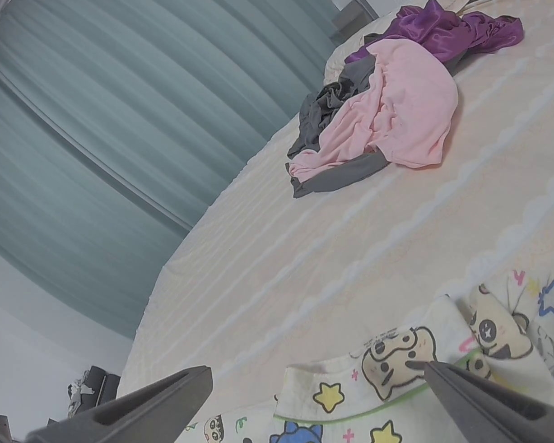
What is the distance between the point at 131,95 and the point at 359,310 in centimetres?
170.8

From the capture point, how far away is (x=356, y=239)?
0.232 metres

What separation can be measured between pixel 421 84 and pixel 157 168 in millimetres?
1592

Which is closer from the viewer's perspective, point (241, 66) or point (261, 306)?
point (261, 306)

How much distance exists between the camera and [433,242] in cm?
15.7

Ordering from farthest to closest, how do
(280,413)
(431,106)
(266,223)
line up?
1. (266,223)
2. (431,106)
3. (280,413)

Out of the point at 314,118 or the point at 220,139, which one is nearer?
the point at 314,118

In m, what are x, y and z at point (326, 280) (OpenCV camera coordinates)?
(0.049, 0.059, 0.228)

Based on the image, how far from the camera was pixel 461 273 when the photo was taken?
124mm

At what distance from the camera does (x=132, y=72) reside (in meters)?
1.219

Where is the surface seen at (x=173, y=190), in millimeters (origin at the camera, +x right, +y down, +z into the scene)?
(-710, -221, 1566)

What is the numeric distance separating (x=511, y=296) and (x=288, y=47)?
5.402 ft

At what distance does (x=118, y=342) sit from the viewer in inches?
78.97

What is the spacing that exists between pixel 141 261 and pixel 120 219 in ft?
1.232

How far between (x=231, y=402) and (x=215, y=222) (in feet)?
2.445

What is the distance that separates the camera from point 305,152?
0.394m

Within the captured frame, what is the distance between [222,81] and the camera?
4.301 feet

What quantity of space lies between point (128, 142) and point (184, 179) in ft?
1.493

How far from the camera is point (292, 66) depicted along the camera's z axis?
52.65 inches

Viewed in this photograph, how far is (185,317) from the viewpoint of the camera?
516 mm

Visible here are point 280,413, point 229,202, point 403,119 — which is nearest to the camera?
point 280,413

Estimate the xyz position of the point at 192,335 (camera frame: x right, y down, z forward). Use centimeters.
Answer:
(-17.4, 21.9, 42.0)

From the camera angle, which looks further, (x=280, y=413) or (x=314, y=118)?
(x=314, y=118)
